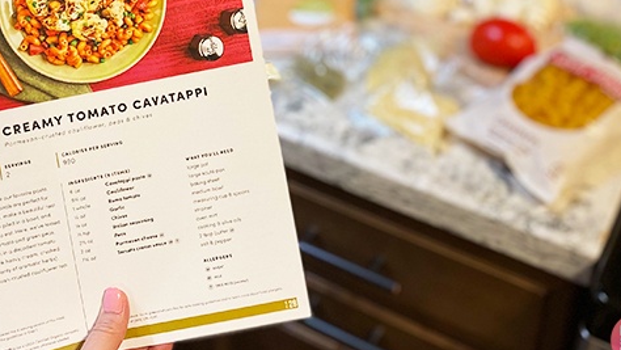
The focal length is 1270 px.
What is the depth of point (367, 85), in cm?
137.6
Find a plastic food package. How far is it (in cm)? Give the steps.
Position in the image: (409, 95)
Edges: (388, 49), (435, 150)
Span in the image = sqrt((435 - 388)^2 + (150 - 49)^2) = 111 px
Physical span: about 11.7 cm
Distance from the camera = focal length * physical span / span in the image = 1270 * 11.7 / 111 = 133.9 cm
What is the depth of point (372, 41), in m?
1.46
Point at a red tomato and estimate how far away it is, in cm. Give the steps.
Position in the image: (501, 42)
Edges: (469, 38), (533, 46)
Span in the image = sqrt((533 - 469)^2 + (46 - 38)^2) = 64 px
Physical span: about 7.1 cm
Distance from the camera = focal length * physical span / span in the image = 1270 * 7.1 / 64 = 140.9 cm
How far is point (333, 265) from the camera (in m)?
1.41
